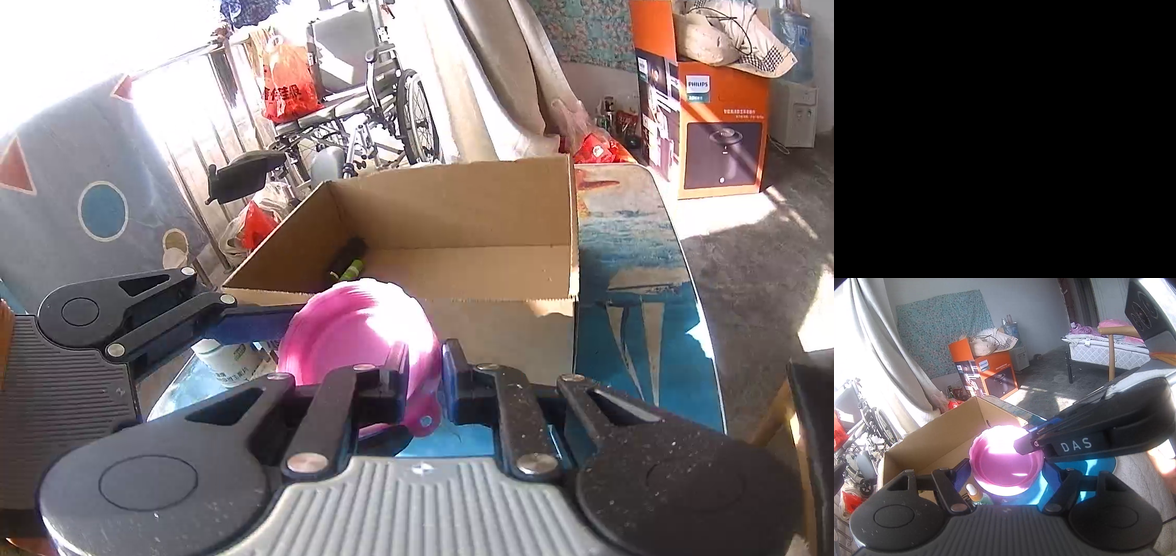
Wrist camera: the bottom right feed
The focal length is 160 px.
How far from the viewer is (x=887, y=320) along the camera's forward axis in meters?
0.776

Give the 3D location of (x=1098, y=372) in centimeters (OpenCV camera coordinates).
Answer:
(115.3, -63.6, 168.1)

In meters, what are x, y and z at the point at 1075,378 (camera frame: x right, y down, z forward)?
(0.828, -0.541, 1.717)

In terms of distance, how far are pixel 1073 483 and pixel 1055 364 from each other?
8.076 feet

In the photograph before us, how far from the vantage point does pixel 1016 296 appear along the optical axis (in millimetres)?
2056

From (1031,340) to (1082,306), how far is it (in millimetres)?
2347

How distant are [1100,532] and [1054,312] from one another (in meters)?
3.626

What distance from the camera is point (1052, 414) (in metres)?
1.289

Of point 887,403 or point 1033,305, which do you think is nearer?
point 887,403

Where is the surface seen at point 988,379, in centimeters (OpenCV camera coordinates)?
(-17.2, -42.4, 149.2)

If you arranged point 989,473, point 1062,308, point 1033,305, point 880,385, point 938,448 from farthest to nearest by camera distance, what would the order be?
point 1062,308 > point 1033,305 > point 880,385 > point 938,448 > point 989,473

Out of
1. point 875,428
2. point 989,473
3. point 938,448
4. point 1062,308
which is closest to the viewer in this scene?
point 989,473

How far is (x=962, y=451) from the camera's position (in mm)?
438

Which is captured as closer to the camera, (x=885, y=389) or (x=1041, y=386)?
(x=885, y=389)

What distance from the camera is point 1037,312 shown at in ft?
7.876

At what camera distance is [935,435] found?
1.340 feet

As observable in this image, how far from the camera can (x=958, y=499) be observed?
6.6 centimetres

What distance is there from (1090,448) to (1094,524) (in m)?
0.043

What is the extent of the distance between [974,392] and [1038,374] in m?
0.912

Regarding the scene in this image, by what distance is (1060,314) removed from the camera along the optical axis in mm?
2748

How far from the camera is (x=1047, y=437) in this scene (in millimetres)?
101

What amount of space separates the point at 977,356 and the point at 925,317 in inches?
39.76

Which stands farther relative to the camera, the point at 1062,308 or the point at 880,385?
the point at 1062,308
